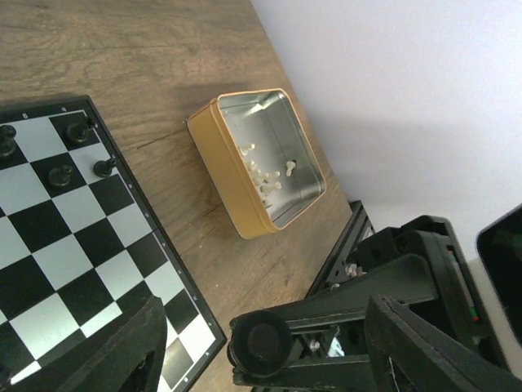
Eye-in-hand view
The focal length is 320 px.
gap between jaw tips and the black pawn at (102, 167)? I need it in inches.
The Euclidean distance from the gripper fingertips to the black pawn at (102, 167) is 9.6 inches.

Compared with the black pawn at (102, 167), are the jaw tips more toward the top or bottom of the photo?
The jaw tips are nearer the bottom of the photo than the black pawn at (102, 167).

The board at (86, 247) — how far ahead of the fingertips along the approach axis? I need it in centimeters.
For the fingertips to be even with the board at (86, 247), the arm must advance 14.6 centimeters.

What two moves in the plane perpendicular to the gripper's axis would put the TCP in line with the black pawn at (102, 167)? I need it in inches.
In gripper coordinates, pointing the fingers straight at the black pawn at (102, 167) calls for a shift of 5.7 inches to the left and 0.9 inches down.

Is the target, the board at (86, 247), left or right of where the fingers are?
Relative to my fingers, the board at (86, 247) is on my left.

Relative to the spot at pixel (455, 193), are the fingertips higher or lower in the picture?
In the picture, the fingertips appear lower than the spot at pixel (455, 193).

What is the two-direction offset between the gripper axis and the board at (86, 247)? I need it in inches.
Aligning the claw with the board at (86, 247) in the gripper's frame takes 5.7 inches to the left and 2.9 inches down.

